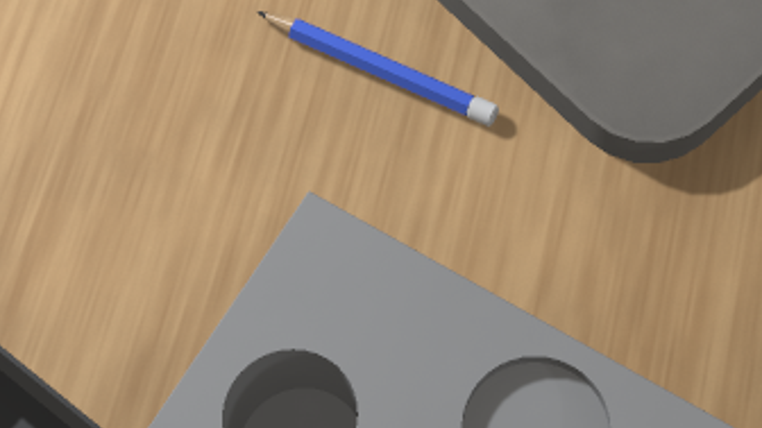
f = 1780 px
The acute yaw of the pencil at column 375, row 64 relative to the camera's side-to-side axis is 27°.
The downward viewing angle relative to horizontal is 68°.
